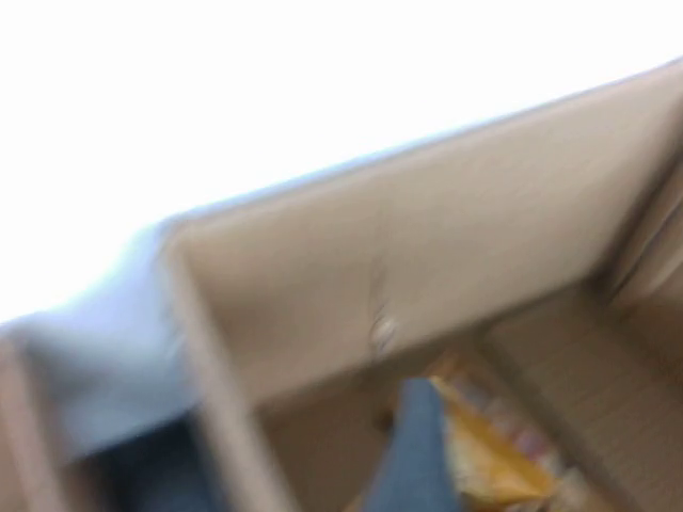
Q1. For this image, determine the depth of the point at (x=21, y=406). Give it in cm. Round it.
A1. Around 22 centimeters.

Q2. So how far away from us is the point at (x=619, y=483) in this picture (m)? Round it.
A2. Roughly 0.35 meters from the viewpoint.

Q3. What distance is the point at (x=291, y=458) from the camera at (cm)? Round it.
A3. Somewhere near 35 centimeters.

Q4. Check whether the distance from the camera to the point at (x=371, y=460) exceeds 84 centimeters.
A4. No

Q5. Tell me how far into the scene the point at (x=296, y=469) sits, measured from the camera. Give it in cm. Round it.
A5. About 35 centimeters from the camera.

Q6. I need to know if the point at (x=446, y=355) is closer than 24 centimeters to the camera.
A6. No

